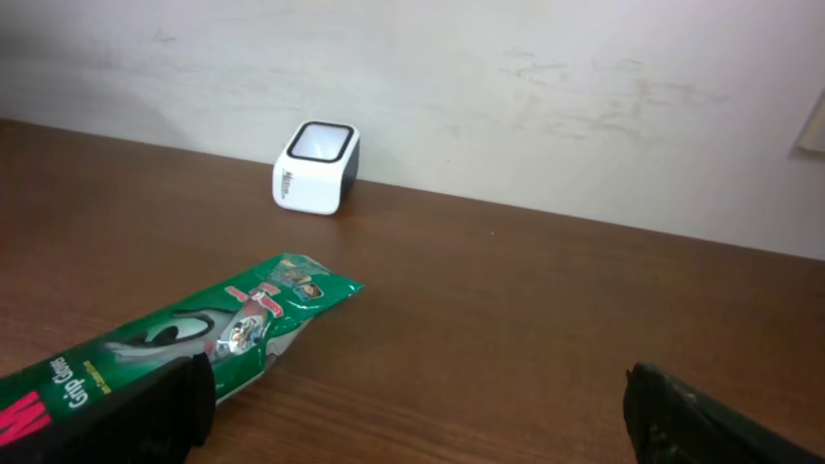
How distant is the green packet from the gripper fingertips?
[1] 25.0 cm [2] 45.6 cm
[1] 25.0 cm
